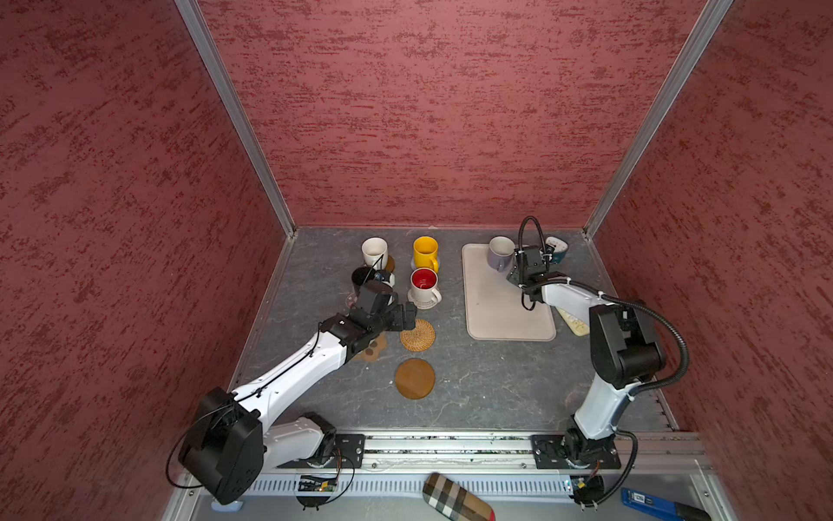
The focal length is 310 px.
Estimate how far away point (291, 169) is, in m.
1.072
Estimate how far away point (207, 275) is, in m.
0.809
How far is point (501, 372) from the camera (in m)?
0.885
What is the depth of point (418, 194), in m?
1.139
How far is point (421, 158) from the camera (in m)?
1.021
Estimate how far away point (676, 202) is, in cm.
84.8
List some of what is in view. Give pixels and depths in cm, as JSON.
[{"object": "cork paw print coaster", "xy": [377, 345], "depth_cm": 92.9}, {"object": "red interior mug", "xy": [424, 281], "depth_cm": 103.7}, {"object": "multicolour woven round coaster", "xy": [430, 305], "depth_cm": 101.9}, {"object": "white mug with handle", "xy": [375, 249], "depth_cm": 107.0}, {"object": "brown wooden round coaster", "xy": [414, 378], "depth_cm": 87.4}, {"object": "yellow mug", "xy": [424, 248], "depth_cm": 108.2}]
